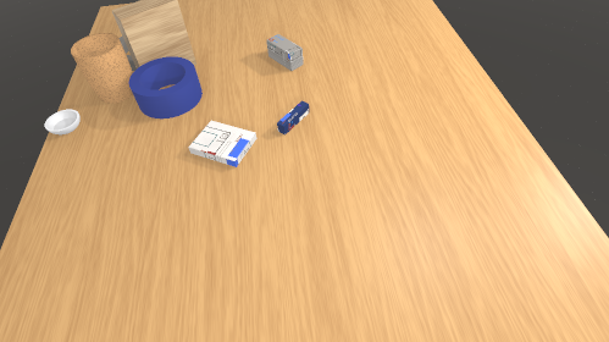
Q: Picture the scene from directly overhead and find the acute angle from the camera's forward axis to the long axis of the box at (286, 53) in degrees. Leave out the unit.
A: 37
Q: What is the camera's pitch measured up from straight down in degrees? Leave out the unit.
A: 40
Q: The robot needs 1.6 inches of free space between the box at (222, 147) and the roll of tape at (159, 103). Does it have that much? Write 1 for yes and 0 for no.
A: 1
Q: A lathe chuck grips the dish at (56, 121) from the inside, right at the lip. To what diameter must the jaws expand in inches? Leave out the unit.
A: 1.8
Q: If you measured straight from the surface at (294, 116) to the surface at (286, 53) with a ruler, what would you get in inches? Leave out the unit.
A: 6.1
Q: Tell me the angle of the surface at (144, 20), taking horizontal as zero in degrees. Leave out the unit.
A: 89
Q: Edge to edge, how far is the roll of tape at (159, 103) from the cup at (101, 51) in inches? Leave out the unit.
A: 0.5
